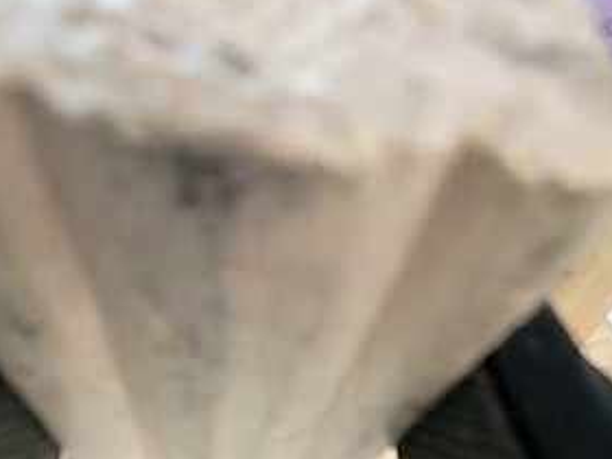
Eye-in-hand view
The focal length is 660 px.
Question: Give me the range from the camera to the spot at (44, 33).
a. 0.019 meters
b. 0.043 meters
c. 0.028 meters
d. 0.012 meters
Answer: b. 0.043 meters

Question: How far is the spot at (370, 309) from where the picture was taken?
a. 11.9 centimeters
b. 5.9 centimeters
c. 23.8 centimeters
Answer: b. 5.9 centimeters

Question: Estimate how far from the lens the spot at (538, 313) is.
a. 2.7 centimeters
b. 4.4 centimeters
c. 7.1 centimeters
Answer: c. 7.1 centimeters

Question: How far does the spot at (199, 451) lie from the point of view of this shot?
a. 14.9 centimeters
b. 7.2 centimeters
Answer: b. 7.2 centimeters

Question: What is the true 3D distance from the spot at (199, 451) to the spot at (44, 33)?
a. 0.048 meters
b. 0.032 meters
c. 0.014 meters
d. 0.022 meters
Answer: a. 0.048 meters

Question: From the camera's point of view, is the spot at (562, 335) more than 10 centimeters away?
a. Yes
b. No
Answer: b. No

